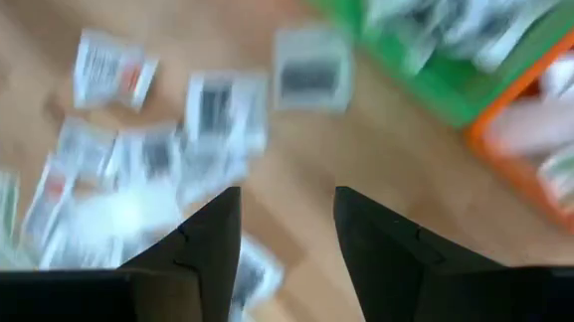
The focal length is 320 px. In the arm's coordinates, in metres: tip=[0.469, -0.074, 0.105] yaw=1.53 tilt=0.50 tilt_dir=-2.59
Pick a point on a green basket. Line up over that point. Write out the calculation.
Green basket: at (456, 89)
Where the gripper would land: (325, 179)
Error right in the picture ≈ 0.075 m
Error up in the picture ≈ 0.053 m
Picture right, in the arm's axes = (cos(yaw), sin(yaw)) = (cos(1.53), sin(1.53)) = (0.041, 0.999)
Picture up, in the arm's axes = (-sin(yaw), cos(yaw)) = (-0.999, 0.041)
Move = error right · picture right + error up · picture up = 0.075 · (0.041, 0.999) + 0.053 · (-0.999, 0.041) = (-0.050, 0.077) m
New position = tip + move = (0.469, -0.074) + (-0.050, 0.077) = (0.419, 0.003) m
Distance to move = √((-0.050)² + 0.077²) = 0.092 m
Already lined up (within 0.02 m)? 0.092 ≥ 0.02, so no
